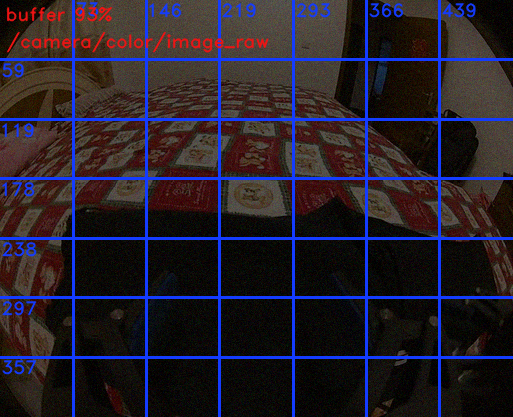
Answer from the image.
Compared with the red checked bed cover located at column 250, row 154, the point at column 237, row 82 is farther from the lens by 749 mm.
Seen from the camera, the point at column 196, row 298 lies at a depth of 140 mm.
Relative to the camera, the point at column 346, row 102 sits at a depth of 3141 mm.
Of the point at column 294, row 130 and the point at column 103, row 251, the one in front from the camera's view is the point at column 103, row 251.
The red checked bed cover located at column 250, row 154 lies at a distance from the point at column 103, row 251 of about 288 mm.
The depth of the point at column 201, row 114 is 492 mm.
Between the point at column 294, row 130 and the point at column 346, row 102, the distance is 3924 mm.
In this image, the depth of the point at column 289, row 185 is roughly 286 mm.
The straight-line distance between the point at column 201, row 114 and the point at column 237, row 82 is 868 mm.
